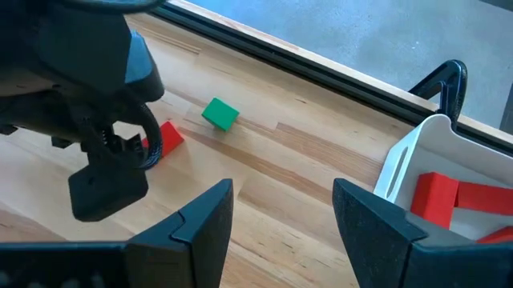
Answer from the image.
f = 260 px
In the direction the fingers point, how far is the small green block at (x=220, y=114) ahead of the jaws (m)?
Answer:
0.23m.
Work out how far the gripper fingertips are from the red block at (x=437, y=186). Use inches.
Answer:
11in.
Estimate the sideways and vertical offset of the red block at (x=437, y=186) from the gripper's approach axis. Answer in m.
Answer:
Right: 0.19m, then down: 0.09m.
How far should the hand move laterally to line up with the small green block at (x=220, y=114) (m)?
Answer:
Left: 0.06m.
